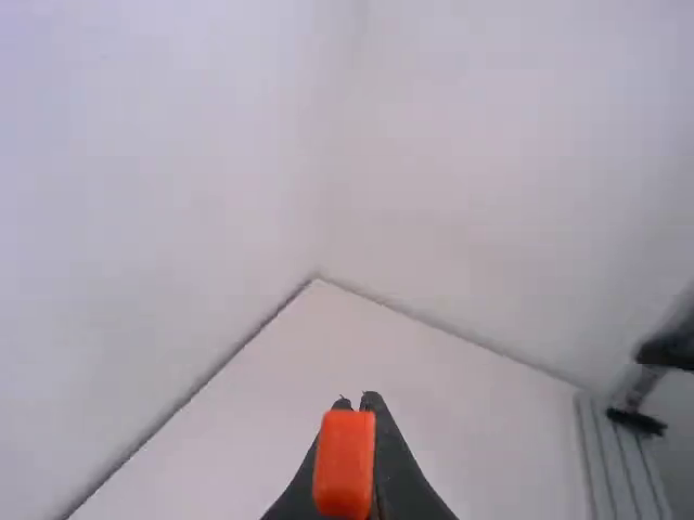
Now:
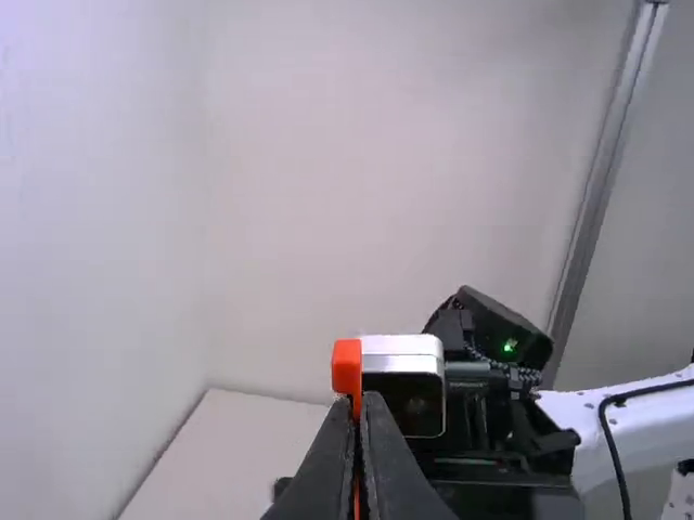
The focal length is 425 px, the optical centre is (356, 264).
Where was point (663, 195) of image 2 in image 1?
out of view
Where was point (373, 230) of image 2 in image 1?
[518, 151]
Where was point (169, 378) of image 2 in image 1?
[287, 255]
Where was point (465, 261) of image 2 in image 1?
[614, 206]
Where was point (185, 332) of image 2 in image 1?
[308, 217]
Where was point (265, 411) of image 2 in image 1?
[363, 309]
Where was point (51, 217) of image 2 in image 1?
[228, 64]
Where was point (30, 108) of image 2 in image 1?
out of view
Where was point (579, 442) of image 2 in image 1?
out of view
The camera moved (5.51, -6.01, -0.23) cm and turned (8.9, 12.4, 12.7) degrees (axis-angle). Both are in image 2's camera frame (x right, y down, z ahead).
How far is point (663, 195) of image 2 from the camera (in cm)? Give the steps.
In image 1: out of view, so can't triangulate
Estimated depth ≈ 84.0 cm
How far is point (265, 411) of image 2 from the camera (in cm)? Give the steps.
In image 1: (363, 309)
Lens distortion: small
Without the rotation = (363, 309) rotated by (-8.9, -12.4, -12.7) degrees = (287, 386)
Parallax in y = 386 − 411 = -25 px
Pixels from centre = 386 − 264 = 122 px
Depth = (focal length × move down − pixels from centre × move ahead) ÷ parallax = (425 × (-6.01) − 122 × (-0.23)) ÷ (-25) = (-2554.25 − (-28.06)) ÷ (-25) = -2526.19 ÷ (-25) = 101.0 cm
